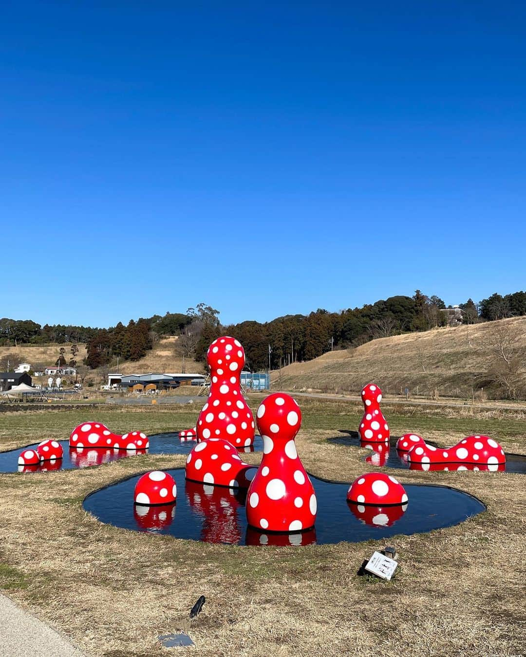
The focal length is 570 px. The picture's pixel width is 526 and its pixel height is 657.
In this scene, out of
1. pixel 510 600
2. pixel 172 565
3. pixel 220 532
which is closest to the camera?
pixel 510 600

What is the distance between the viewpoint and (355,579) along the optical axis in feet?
24.0

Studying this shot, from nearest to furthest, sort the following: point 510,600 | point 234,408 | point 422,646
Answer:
point 422,646 < point 510,600 < point 234,408

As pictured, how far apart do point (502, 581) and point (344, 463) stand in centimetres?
938

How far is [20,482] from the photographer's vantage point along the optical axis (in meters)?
13.8

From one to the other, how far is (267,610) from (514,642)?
2.53 metres

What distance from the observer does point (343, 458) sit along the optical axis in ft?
57.0

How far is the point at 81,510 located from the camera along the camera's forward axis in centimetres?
1097

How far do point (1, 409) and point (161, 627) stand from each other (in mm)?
35831

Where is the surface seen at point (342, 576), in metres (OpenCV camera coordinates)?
(1.04, 3.24, 7.43)

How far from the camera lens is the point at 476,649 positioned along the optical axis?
5.45 meters

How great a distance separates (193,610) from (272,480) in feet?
11.7

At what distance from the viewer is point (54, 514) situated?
420 inches

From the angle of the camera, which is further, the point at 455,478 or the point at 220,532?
the point at 455,478

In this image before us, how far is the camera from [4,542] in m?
8.93

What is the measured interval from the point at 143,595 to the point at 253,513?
3263 mm

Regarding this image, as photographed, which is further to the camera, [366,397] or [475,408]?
[475,408]

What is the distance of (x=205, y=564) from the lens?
796 centimetres

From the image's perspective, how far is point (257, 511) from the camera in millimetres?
9711

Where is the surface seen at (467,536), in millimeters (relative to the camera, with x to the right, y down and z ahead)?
(3304, 3359, 9195)

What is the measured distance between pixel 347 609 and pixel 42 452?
13.2m

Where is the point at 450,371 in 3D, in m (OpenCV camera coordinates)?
(20.13, 4.57, 61.12)

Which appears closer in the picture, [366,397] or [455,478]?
[455,478]
